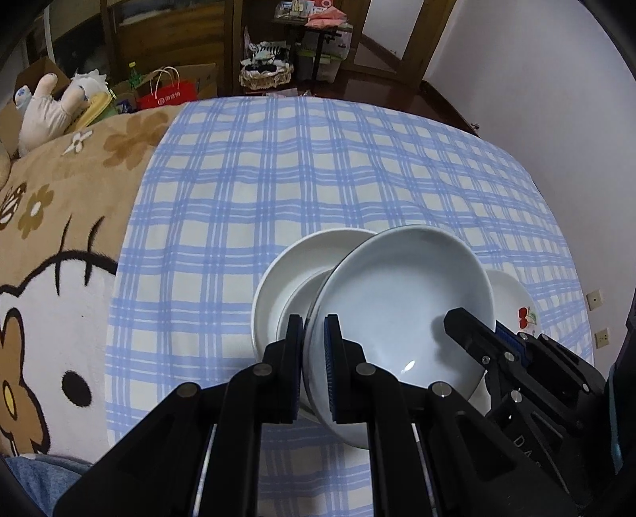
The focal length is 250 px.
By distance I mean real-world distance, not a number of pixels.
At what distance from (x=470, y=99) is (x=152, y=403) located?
2092mm

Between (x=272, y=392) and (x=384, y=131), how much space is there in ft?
1.32

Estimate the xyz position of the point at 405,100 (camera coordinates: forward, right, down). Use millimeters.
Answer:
(1495, 694, -1215)

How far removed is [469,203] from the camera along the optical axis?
31.9 centimetres

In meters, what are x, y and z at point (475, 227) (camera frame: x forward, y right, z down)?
(0.290, 0.227, -0.045)

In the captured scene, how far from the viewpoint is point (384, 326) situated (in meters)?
0.14

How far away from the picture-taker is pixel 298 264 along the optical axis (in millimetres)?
183

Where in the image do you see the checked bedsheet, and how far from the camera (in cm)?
(318, 179), 29.2 cm

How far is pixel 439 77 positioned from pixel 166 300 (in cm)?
232.7

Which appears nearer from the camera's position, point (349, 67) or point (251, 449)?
point (251, 449)

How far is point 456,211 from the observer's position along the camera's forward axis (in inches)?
11.88

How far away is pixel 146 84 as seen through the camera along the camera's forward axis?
60.3 cm

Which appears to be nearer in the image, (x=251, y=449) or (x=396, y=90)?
(x=251, y=449)

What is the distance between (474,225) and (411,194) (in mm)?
105

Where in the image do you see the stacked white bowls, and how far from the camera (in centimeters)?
[286, 286], 18.0 centimeters

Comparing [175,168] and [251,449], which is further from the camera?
[175,168]

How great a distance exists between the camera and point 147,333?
0.18 metres

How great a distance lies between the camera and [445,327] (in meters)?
0.13

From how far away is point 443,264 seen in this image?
0.13 metres
